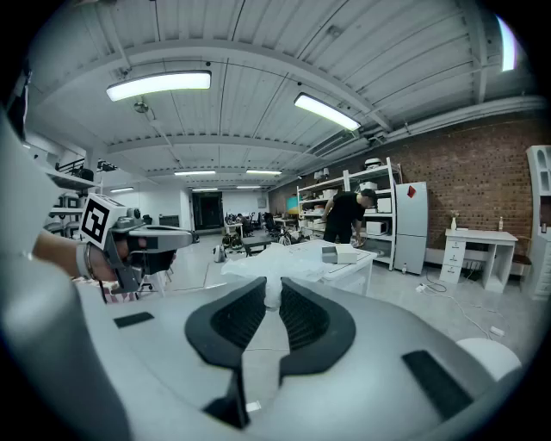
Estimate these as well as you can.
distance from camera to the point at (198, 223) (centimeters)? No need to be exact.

~572 cm

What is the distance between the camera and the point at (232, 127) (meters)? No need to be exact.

~2.20 m

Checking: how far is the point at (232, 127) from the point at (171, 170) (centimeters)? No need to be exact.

~298 cm

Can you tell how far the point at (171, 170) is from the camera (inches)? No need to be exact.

~141 in

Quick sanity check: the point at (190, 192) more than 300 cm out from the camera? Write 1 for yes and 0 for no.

1

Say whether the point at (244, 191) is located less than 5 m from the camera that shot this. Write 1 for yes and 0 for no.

0

